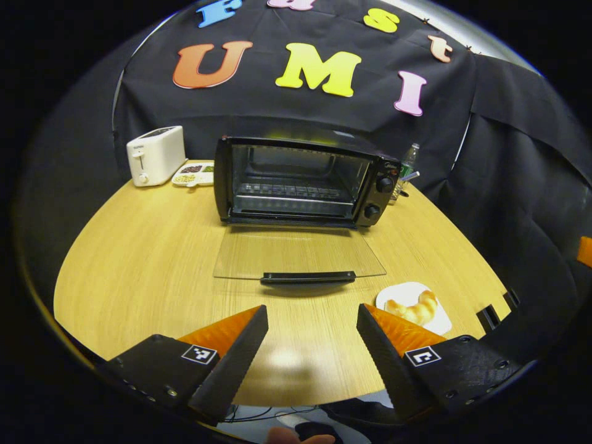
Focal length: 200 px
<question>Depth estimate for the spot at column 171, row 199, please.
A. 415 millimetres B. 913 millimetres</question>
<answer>A.</answer>
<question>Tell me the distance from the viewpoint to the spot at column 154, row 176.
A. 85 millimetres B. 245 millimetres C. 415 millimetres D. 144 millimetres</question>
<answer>C.</answer>
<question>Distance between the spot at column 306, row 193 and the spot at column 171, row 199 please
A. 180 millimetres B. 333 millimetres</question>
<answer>B.</answer>
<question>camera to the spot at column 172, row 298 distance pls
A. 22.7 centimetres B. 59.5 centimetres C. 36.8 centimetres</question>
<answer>A.</answer>
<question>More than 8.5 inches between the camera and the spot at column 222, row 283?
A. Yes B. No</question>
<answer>A.</answer>
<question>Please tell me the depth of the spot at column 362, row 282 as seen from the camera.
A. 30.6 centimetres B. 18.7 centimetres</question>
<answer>A.</answer>
